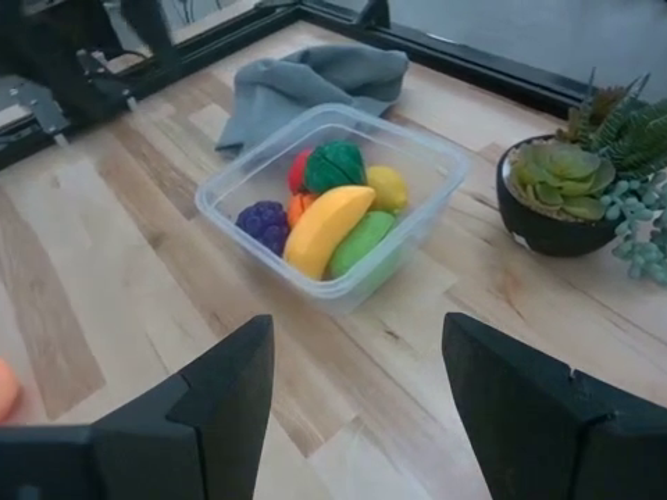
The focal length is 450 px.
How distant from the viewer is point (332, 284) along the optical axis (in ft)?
0.94

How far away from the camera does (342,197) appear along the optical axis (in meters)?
0.33

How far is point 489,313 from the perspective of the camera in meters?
0.34

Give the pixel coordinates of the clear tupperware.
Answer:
[336, 209]

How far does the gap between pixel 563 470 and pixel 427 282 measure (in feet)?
0.99

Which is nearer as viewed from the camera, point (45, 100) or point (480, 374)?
point (480, 374)

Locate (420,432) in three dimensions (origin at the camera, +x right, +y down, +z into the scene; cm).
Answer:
(5.5, 11.6, 28.8)

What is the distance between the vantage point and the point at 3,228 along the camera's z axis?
1.606ft

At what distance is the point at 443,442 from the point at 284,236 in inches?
7.39

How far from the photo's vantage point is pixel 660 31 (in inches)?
85.78

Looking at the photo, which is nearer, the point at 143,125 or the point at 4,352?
the point at 4,352

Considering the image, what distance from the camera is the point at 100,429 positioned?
38 millimetres

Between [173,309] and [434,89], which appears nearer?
[173,309]

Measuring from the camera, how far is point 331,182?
1.146ft

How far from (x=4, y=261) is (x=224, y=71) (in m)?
0.39

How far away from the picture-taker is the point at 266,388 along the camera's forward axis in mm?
94

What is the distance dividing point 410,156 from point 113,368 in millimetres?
298

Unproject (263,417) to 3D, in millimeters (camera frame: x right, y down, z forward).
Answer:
(-14, 34, 92)
